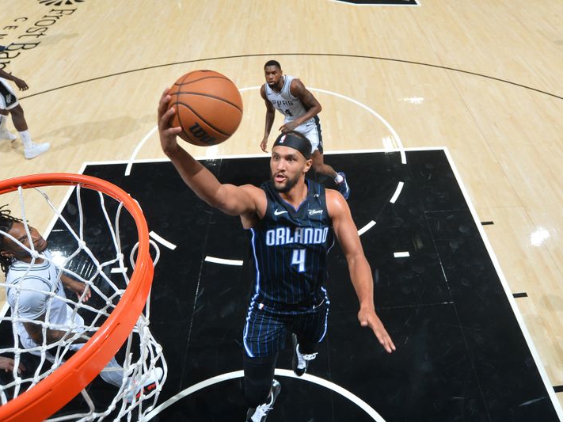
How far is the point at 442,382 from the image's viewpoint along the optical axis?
346 centimetres

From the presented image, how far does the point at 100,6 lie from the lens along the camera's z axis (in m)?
10.7

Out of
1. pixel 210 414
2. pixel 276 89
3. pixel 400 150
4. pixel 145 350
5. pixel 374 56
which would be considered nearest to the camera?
pixel 145 350

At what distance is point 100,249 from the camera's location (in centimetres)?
462

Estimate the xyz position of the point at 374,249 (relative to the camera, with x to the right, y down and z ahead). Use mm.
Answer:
(996, 405, 4532)

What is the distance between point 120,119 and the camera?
677cm

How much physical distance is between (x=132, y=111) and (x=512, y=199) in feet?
18.8

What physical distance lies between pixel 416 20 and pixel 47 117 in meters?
7.82

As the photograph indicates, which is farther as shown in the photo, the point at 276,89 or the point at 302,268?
the point at 276,89

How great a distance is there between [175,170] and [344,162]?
224cm

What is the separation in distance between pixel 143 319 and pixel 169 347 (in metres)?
1.28

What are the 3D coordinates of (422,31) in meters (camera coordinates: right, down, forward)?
(3.01, -3.84, 9.10)

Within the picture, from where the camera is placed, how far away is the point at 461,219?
482 centimetres

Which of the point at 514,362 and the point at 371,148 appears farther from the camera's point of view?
the point at 371,148

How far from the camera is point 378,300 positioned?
13.4 ft

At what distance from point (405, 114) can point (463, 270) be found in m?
3.14

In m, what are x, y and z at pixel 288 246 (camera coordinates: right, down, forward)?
(0.05, 0.23, 2.72)

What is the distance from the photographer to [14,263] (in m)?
2.87

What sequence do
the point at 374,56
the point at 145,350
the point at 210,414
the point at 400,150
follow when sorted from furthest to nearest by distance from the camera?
the point at 374,56 → the point at 400,150 → the point at 210,414 → the point at 145,350

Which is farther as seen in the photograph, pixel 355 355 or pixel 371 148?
pixel 371 148

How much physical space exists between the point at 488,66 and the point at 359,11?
3.70 m

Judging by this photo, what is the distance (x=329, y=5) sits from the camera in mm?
10470

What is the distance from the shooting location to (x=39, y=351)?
3311 millimetres
